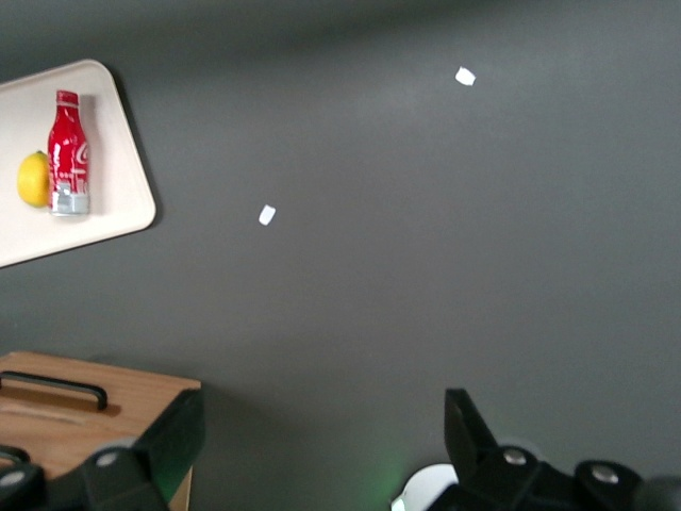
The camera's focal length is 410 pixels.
how long the coke bottle at x=68, y=151 is? Give it in m. No need to be exact. Just the number.
=> 0.19
What is the distance between the camera and the coke bottle at x=68, y=151? Give it in m. No need to be exact. Just the number.
=> 0.62
